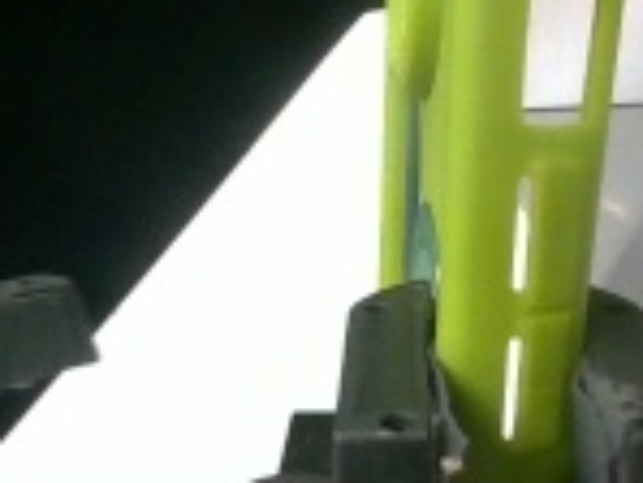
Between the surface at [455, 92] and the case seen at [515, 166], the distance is 0.8 centimetres.
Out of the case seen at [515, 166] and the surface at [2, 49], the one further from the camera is the surface at [2, 49].
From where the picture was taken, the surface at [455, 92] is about 7.9 centimetres away.
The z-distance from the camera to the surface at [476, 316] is 8.4 centimetres.
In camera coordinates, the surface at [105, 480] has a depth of 41.8 centimetres.
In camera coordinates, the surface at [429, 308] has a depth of 9.8 centimetres.
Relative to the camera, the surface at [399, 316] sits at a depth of 9.8 centimetres.
